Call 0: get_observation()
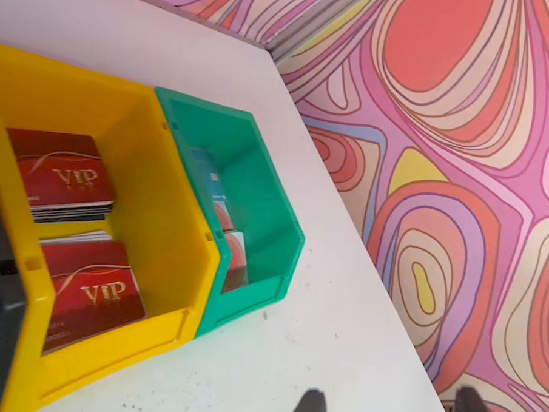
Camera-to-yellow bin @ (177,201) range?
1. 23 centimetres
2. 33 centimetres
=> 2.
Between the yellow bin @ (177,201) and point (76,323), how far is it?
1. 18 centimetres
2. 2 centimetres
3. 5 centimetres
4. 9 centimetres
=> 4.
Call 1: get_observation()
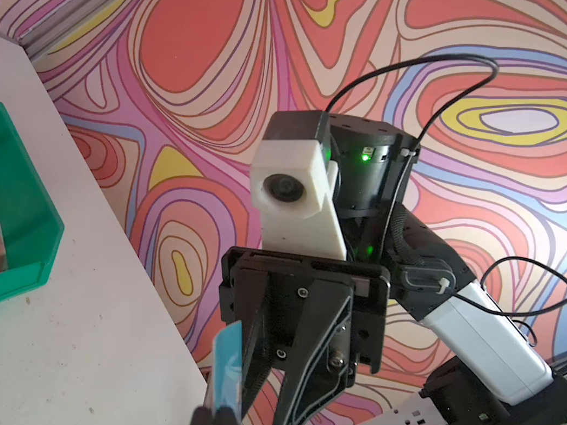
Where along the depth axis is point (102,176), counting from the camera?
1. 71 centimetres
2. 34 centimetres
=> 1.
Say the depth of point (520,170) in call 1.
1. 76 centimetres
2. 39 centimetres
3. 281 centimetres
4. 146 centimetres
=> 1.
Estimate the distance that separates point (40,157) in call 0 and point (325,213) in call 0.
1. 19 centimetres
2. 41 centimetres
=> 2.
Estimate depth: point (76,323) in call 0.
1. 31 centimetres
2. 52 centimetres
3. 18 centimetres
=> 1.
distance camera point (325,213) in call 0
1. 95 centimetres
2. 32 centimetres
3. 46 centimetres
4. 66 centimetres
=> 4.
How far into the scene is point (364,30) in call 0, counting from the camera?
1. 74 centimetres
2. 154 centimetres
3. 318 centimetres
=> 1.
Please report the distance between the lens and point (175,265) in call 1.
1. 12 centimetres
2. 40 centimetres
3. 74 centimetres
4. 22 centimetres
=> 3.
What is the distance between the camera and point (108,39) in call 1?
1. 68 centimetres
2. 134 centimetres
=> 1.
